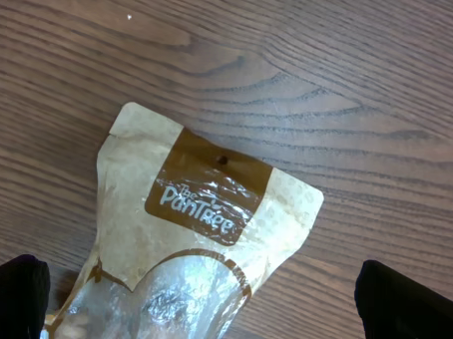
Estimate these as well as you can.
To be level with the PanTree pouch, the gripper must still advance 0.108 m.
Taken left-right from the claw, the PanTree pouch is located 0.004 m right.
